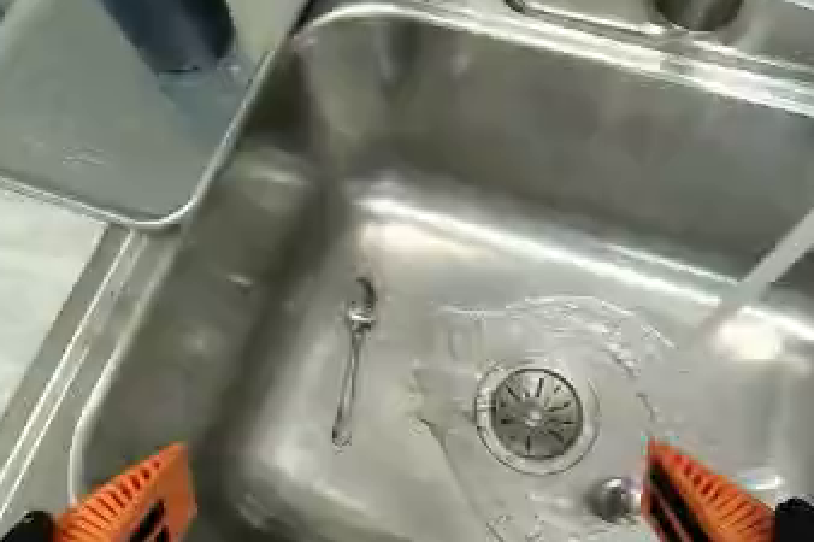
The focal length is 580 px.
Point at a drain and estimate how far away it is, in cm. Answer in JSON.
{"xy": [531, 420], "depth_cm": 54.2}
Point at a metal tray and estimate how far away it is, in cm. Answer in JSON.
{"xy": [22, 90], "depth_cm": 38.6}
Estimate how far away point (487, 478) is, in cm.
52.8
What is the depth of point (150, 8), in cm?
34.2
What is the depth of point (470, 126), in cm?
48.5
